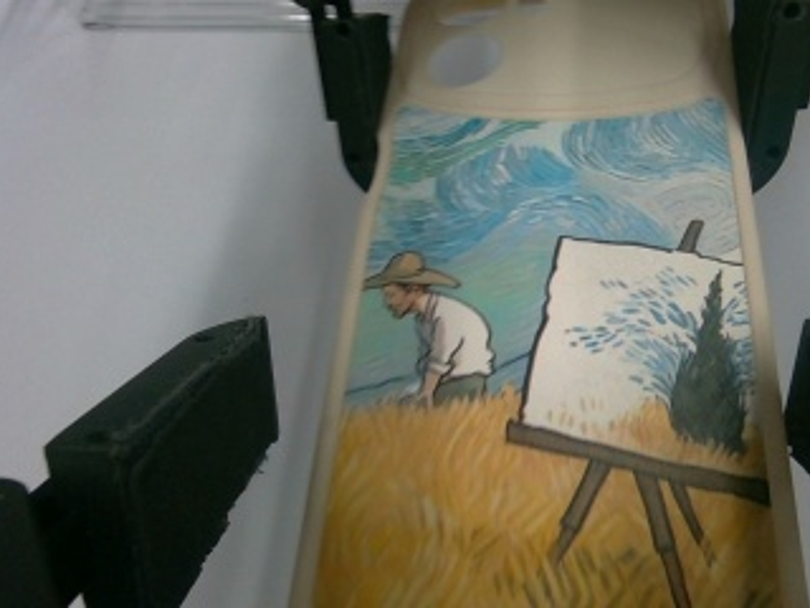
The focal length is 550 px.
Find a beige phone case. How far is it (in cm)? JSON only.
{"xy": [553, 472], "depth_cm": 9.1}
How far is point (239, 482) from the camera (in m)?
0.078
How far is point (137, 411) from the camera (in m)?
0.062
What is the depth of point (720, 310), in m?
0.100
